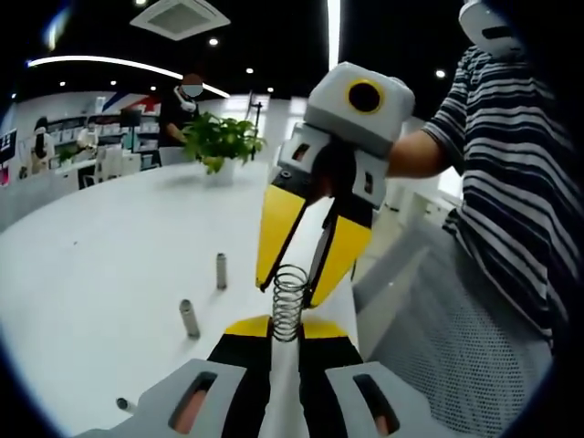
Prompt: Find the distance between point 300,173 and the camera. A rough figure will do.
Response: 11cm

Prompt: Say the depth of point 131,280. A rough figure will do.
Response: 22cm

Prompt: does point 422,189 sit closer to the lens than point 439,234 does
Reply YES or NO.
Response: NO

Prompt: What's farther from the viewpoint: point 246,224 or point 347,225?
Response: point 246,224

